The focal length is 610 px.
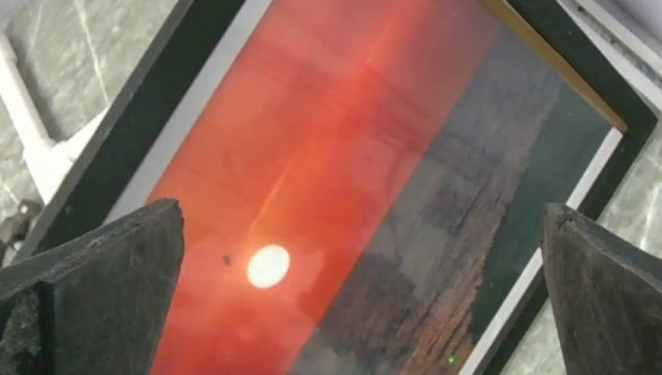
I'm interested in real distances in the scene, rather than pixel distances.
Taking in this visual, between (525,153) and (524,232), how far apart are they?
2.50 inches

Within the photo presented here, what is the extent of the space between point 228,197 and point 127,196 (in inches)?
2.03

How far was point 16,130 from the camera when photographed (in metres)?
0.70

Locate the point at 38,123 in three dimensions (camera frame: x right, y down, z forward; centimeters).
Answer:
(-31.0, -6.9, 66.7)

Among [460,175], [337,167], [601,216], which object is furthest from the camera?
[601,216]

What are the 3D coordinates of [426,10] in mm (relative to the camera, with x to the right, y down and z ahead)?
(53, -98, 326)

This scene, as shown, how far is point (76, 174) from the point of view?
268mm

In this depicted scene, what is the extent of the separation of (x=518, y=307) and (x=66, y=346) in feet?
1.33

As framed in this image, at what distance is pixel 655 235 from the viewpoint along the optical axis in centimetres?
43.6

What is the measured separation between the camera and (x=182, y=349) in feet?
1.11

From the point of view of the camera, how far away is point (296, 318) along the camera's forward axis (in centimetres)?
36.6

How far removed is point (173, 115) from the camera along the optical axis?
0.28 metres

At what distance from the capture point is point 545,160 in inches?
16.29

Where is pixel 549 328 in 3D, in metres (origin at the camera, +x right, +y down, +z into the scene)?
(0.167, 0.107, 0.458)

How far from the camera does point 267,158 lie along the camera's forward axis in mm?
318

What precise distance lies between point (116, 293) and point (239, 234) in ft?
0.69

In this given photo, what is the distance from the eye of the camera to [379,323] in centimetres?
39.9

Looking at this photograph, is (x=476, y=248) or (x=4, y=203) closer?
(x=476, y=248)

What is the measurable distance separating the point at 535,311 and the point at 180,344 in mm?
268

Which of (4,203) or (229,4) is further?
(4,203)

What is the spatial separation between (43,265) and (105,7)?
0.64m

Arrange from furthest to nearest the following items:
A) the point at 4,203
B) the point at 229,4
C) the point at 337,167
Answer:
the point at 4,203 → the point at 337,167 → the point at 229,4

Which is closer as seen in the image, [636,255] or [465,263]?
[636,255]
